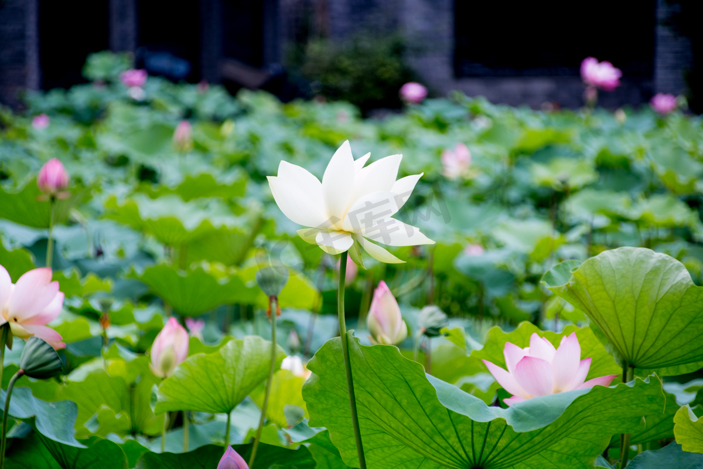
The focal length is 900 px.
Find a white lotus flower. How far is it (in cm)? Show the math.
Pixel: (348, 204)
Opposite edges: (268, 184), (433, 242)
Size in pixels = √((433 - 268)² + (242 - 184)²) = 175 px
True size ≈ 20.1 cm
Depth = focal length · true size / size in pixels = 900 · 20.1 / 175 = 103.4 cm
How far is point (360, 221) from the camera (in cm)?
103.3
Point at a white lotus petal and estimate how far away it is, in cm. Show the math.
Pixel: (338, 183)
Opposite edges: (333, 222), (345, 140)
Size in pixels = √((345 - 333)² + (222 - 140)²) = 83 px
True size ≈ 9.5 cm
Depth = focal length · true size / size in pixels = 900 · 9.5 / 83 = 103.0 cm
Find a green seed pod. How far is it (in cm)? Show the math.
Pixel: (40, 359)
Opposite edges: (24, 345), (57, 374)
Size in pixels = √((57 - 24)² + (374 - 345)²) = 44 px
True size ≈ 5.3 cm
Depth = focal length · true size / size in pixels = 900 · 5.3 / 44 = 108.4 cm
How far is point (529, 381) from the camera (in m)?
1.085
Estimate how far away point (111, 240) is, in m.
2.382
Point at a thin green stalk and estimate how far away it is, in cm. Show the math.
Pixel: (50, 233)
Opposite edges: (49, 267), (52, 196)
Size in pixels = √((52 - 49)² + (267 - 196)²) = 71 px
True size ≈ 14.4 cm
Depth = focal length · true size / size in pixels = 900 · 14.4 / 71 = 182.5 cm
